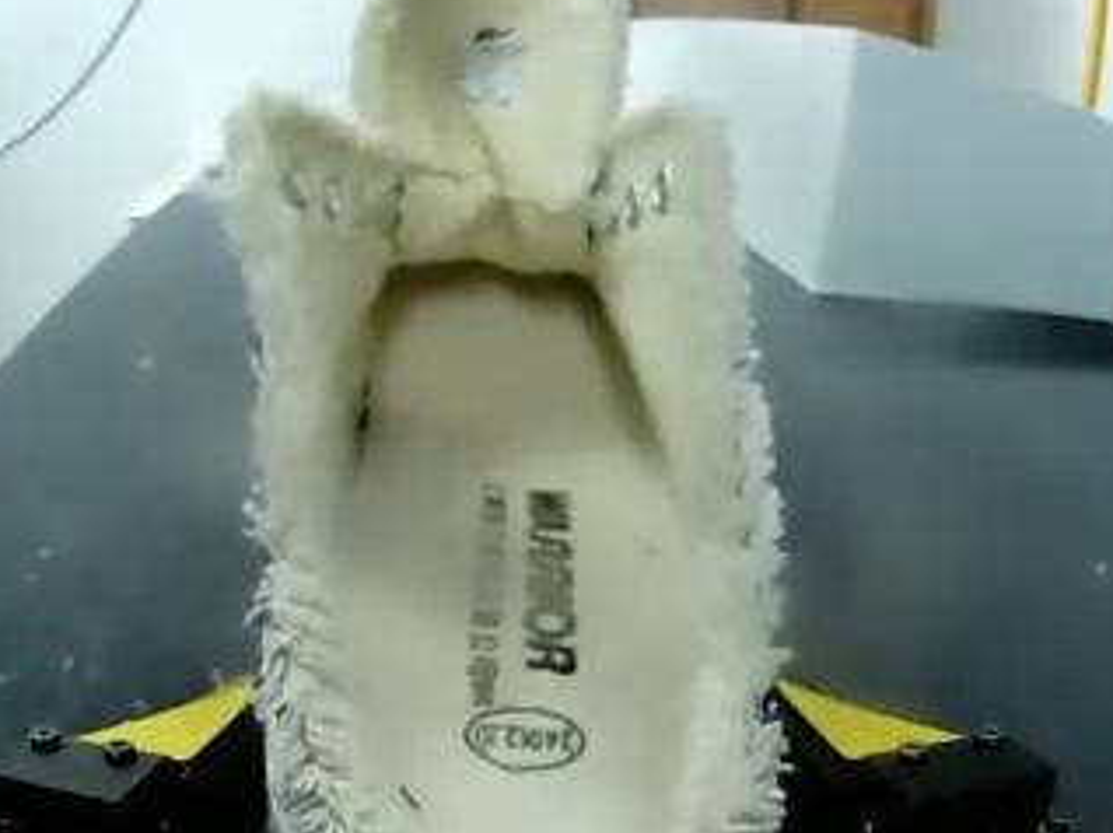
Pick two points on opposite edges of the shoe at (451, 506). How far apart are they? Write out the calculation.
Real size ≈ 7.4 cm
Endpoints: (248, 520), (775, 485)
Apparent size = √((775 − 248)² + (520 − 485)²) = 528 px
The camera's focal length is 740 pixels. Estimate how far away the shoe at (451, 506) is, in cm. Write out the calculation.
Distance from the camera = focal length × real size ÷ apparent size = 740 × 7.4 ÷ 528 = 10.4 cm
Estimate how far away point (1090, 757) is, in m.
0.116
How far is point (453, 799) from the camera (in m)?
0.093
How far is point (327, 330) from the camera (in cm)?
12.5
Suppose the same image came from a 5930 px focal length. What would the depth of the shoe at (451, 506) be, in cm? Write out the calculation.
Distance from the camera = focal length × real size ÷ apparent size = 5930 × 7.4 ÷ 528 = 83.1 cm
